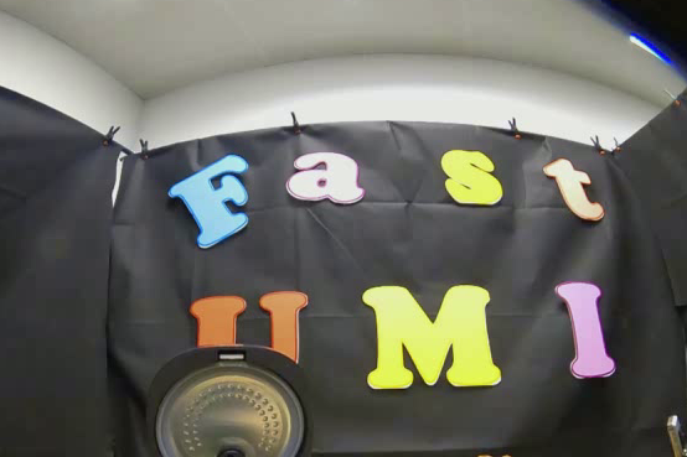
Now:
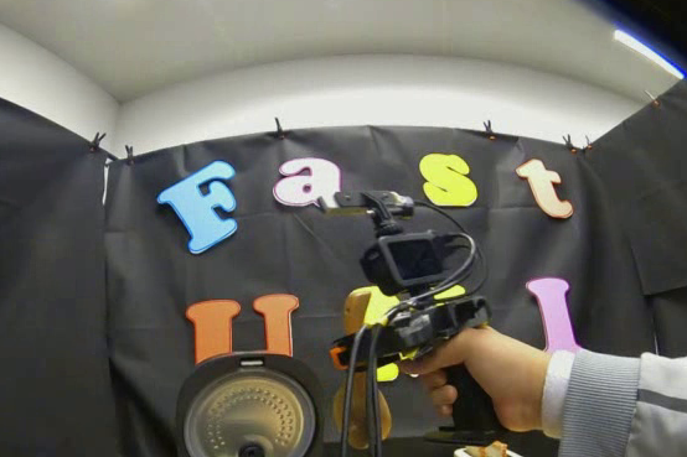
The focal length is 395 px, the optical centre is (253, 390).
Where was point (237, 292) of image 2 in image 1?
[244, 289]
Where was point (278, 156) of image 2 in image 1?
[293, 151]
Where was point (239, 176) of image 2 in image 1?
[253, 170]
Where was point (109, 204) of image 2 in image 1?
[120, 197]
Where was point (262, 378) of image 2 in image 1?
[244, 374]
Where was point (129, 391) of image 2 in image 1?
[128, 388]
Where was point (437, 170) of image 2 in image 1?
[460, 166]
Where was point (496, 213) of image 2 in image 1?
[523, 213]
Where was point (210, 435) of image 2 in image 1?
[185, 435]
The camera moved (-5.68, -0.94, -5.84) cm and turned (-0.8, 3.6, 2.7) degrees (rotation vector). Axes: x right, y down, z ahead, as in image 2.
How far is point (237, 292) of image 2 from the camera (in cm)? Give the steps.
Match in image 1: (244, 289)
Lens distortion: too large to triangulate
Depth ~ 109.8 cm
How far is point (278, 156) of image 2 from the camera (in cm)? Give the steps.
Match in image 1: (293, 151)
Lens distortion: too large to triangulate
Depth ~ 109.1 cm
